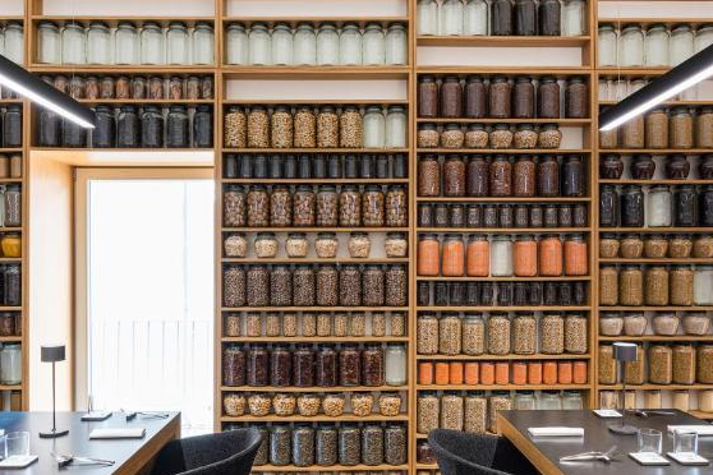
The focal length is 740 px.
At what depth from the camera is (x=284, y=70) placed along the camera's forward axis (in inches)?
178

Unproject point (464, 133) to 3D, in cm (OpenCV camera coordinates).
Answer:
(65, -63, 452)

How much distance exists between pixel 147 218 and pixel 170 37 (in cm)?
129

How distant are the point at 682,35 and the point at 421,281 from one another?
2226 millimetres

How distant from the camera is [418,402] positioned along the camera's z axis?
4457 mm

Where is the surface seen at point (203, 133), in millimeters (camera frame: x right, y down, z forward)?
(-929, -630, 4526)

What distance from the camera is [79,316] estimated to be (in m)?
5.10

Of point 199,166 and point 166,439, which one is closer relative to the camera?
point 166,439

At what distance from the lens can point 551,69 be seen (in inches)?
179

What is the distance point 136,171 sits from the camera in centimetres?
511

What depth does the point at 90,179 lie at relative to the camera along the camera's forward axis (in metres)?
5.13

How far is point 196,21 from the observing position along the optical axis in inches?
178

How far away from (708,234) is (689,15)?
1.42 meters

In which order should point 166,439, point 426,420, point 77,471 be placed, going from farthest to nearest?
point 426,420 > point 166,439 > point 77,471

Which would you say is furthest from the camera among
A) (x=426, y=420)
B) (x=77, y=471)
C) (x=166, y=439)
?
(x=426, y=420)

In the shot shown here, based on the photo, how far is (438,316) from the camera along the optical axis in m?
4.57

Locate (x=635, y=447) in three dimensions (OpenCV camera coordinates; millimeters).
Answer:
(1103, 832, 2903)

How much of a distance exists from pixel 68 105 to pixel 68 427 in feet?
4.80

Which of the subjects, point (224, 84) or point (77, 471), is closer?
point (77, 471)

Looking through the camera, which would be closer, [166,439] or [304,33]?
[166,439]

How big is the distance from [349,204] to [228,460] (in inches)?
82.4

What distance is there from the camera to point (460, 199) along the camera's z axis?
175 inches

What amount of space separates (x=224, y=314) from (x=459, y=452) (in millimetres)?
1827
